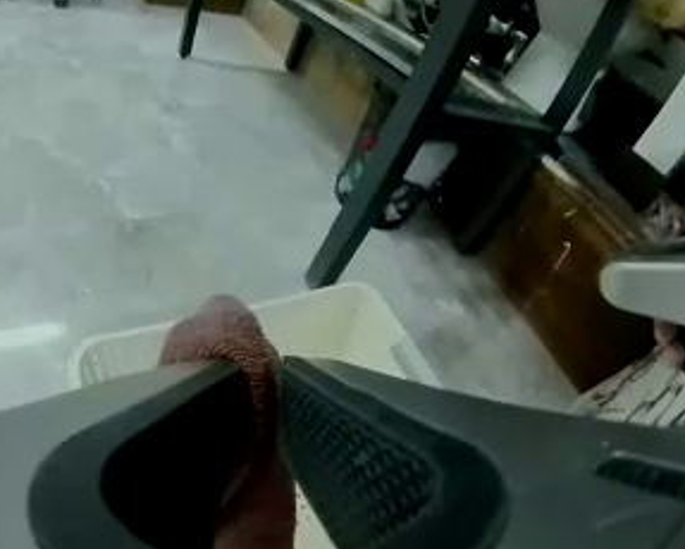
Input: From where the camera stands, is the spot at 502,20 or the spot at 545,132 closer?
Output: The spot at 545,132 sits closer.
Input: From where the camera stands, is the spot at 337,235 or the spot at 583,108 closer?
Output: The spot at 337,235 sits closer.
Input: From where the camera stands, is the spot at 254,36 or the spot at 533,380 closer?
Output: The spot at 533,380 sits closer.
